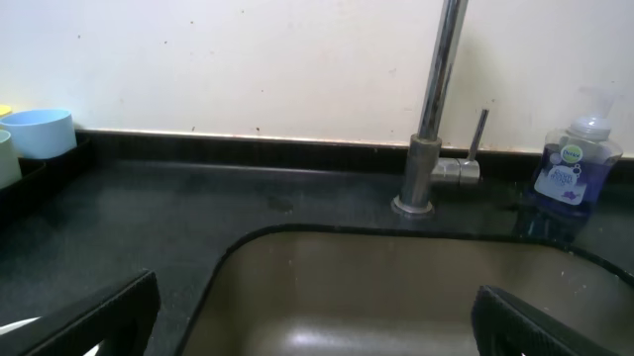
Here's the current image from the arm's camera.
(1) From the fingertips, how far forward (along the gripper axis) is the faucet (metres)?
Solution: ~0.26 meters
(2) How far away along the pointing direction is the soap bottle from the gripper fingertips (metres)?
Solution: ~0.29 meters
(3) left/right distance from the fingertips to the soap bottle
(Unit: metres)
Solution: right: 0.30 meters
(4) Sideways move to line up with the faucet, please. (Unit: metres)
Solution: right: 0.11 meters
